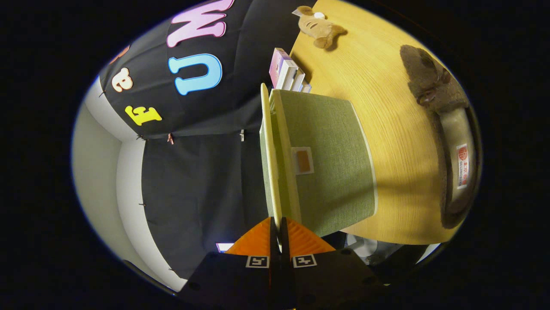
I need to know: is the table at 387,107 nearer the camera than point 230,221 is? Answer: yes
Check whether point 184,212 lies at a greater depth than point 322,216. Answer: yes
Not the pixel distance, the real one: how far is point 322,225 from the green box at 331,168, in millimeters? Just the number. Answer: 98
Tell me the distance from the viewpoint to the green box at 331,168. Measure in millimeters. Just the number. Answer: 197
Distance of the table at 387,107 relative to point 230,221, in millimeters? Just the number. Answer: 1093
